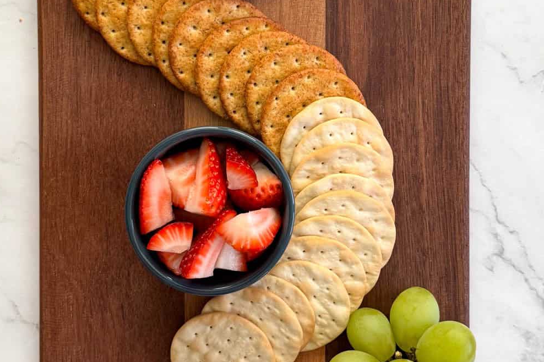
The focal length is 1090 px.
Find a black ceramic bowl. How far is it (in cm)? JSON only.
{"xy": [219, 276], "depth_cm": 55.4}
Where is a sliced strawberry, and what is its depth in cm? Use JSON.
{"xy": [154, 198], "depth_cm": 53.9}
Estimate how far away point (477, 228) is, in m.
0.62
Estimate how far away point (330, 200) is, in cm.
56.9
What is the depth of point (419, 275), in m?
0.59
